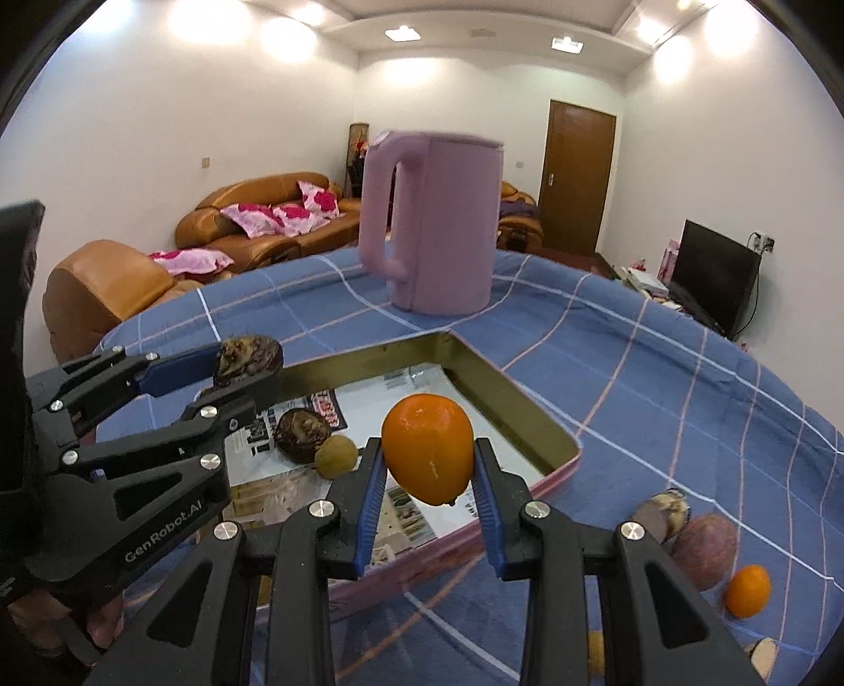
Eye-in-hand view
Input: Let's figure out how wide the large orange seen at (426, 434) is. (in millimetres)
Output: Around 31 mm
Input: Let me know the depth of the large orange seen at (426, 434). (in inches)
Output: Around 4.1 in
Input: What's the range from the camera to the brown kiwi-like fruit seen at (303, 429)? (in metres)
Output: Around 0.188 m
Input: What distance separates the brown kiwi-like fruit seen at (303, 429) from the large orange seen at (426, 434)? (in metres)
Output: Around 0.114 m
